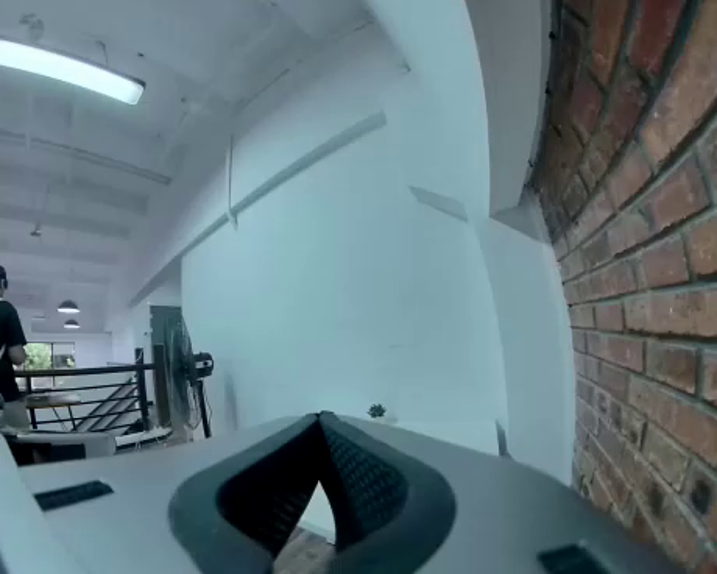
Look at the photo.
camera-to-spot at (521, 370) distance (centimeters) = 58
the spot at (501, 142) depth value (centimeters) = 37
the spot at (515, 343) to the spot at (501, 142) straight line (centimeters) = 50
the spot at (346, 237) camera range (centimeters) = 107
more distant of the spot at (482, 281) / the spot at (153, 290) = spot at (153, 290)
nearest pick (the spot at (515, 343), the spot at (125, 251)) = spot at (515, 343)
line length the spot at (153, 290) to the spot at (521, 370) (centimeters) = 398
